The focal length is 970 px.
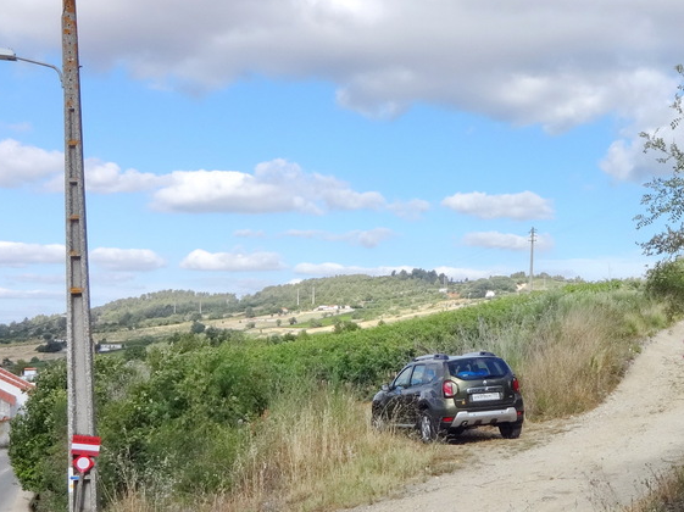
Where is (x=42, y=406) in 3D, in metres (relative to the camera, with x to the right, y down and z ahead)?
(-7.66, 3.95, 26.16)

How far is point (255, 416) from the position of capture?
19700mm

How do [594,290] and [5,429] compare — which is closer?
[594,290]

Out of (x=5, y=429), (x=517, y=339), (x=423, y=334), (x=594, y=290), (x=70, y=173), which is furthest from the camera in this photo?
(x=5, y=429)

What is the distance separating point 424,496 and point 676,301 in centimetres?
590

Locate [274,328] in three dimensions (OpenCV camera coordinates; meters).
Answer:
(-4.62, 5.18, 69.39)

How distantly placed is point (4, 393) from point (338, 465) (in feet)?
238

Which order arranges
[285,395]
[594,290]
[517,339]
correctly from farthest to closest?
[594,290]
[517,339]
[285,395]

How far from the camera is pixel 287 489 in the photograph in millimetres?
15164

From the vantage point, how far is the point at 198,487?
1537 centimetres

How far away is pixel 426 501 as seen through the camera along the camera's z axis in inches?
544

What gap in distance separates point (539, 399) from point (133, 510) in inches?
384

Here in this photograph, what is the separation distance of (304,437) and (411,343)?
1115 centimetres

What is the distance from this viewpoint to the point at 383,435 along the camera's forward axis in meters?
17.2

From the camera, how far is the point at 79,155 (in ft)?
45.2

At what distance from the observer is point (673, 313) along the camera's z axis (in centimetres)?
2712

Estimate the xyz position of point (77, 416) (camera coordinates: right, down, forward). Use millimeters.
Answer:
(-3468, 2152, 13334)

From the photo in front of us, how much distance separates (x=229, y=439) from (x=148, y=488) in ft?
5.23

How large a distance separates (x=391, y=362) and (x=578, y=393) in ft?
19.9

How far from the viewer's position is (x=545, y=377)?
2121 cm

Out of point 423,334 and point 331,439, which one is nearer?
point 331,439

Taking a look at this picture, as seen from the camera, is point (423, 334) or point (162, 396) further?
point (423, 334)

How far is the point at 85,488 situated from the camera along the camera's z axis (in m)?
13.3
